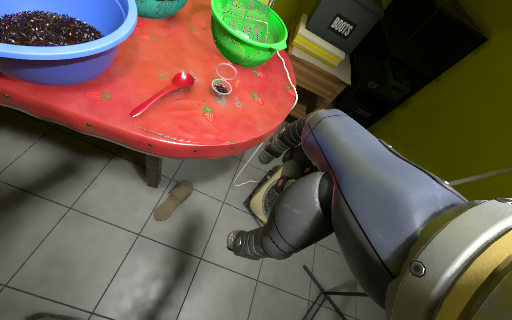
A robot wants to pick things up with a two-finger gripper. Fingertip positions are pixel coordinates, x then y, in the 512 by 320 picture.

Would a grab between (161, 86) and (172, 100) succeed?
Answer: Yes

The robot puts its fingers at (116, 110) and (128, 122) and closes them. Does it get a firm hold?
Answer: No

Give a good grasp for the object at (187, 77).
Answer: [[156, 91], [187, 93]]

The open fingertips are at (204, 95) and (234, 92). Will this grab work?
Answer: Yes

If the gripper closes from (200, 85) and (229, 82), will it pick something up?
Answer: No

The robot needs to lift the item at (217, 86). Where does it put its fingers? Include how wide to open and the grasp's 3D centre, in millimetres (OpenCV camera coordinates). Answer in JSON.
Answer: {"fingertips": [[208, 88], [230, 97]], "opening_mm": 61, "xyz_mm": [-94, -173, 567]}

